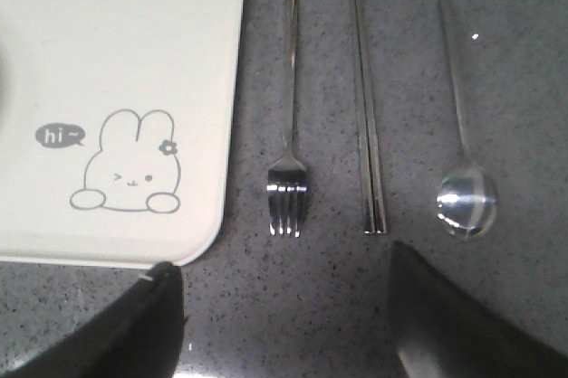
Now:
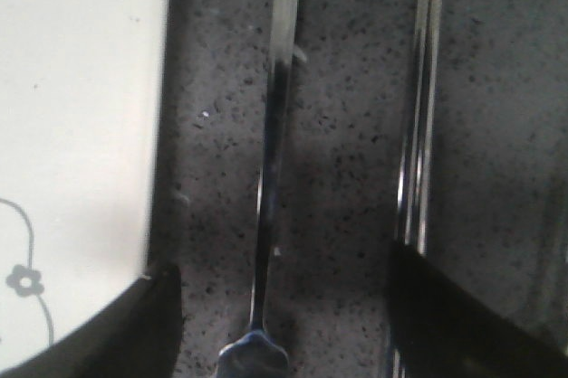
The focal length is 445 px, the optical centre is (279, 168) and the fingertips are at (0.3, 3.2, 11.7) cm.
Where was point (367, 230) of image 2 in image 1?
[344, 120]
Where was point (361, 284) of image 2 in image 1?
[344, 147]
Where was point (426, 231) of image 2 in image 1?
[375, 118]
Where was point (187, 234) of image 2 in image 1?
[249, 126]
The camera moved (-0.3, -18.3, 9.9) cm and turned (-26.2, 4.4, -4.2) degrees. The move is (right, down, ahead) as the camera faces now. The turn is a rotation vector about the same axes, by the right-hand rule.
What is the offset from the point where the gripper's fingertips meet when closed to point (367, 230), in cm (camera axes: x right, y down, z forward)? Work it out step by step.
In image 1: (344, 120)
Lens distortion: small
Corrected for the turn = (344, 120) rotated by (26.2, -4.4, 4.2) degrees = (329, -107)
Parallax in y = -107 - 230 = -337 px
Pixels from centre = -107 - 168 = -275 px
Depth = (focal length * move down - pixels from centre * move ahead) / parallax = (445 * (-18.3) - (-275) * 9.9) / (-337) = (-8143.5 - (-2722.5)) / (-337) = -5421 / (-337) = 16.1 cm
Right of the camera = (x - centre x) * depth / focal length = (367 - 279) * 16.1 / 445 = 3.2 cm
Down from the camera = (y - centre y) * depth / focal length = (230 - 168) * 16.1 / 445 = 2.2 cm
Offset = (right, down, depth) - fingertips = (3.2, 2.2, 16.1) - (0.3, 3.2, 11.7) = (2.9, -1.0, 4.4) cm
Is that point where the fingertips would close? no
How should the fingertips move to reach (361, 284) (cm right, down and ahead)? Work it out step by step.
In image 1: (344, 147)
Lens distortion: small
Corrected for the turn = (344, 147) rotated by (26.2, -4.4, 4.2) degrees = (325, -72)
Parallax in y = -72 - 284 = -356 px
Pixels from centre = -72 - 168 = -240 px
Depth = (focal length * move down - pixels from centre * move ahead) / parallax = (445 * (-18.3) - (-240) * 9.9) / (-356) = (-8143.5 - (-2376)) / (-356) = -5767.5 / (-356) = 16.2 cm
Right of the camera = (x - centre x) * depth / focal length = (361 - 279) * 16.2 / 445 = 3.0 cm
Down from the camera = (y - centre y) * depth / focal length = (284 - 168) * 16.2 / 445 = 4.2 cm
Offset = (right, down, depth) - fingertips = (3.0, 4.2, 16.2) - (0.3, 3.2, 11.7) = (2.7, 1.0, 4.5) cm
Is that point where the fingertips would close? no
